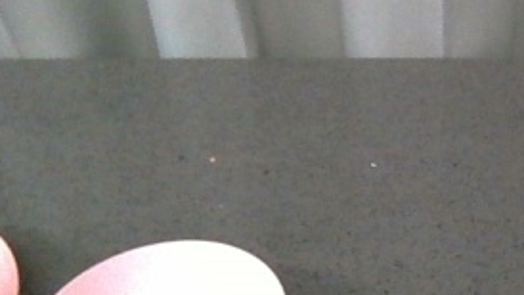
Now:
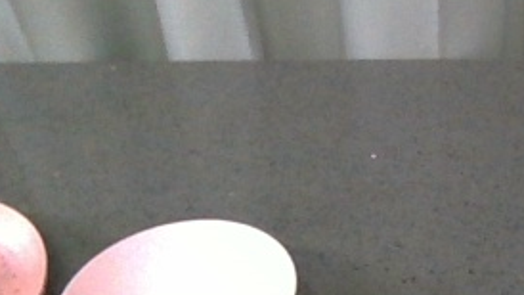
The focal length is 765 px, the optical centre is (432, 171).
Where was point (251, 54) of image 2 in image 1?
[246, 51]
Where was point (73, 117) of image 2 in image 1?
[57, 120]
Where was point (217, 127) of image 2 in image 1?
[208, 131]
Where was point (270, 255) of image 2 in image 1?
[259, 282]
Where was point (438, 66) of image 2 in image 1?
[443, 66]
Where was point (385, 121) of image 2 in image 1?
[386, 126]
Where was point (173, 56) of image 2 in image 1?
[163, 53]
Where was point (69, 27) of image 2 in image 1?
[56, 23]
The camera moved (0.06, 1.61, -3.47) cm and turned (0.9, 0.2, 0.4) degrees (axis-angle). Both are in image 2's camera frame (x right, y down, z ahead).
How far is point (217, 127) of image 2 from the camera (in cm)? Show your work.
Match in image 1: (208, 131)
Lens distortion: small
Without the rotation = (208, 131) rotated by (-0.9, -0.2, -0.4) degrees = (205, 145)
Parallax in y = 145 − 127 = 18 px
Pixels from centre = 145 − 171 = -26 px
Depth = (focal length × move down − pixels from centre × move ahead) / parallax = (765 × 1.61 − (-26) × (-3.47)) / 18 = (1231.65 − 90.22) / 18 = 1141.43 / 18 = 63.4 cm
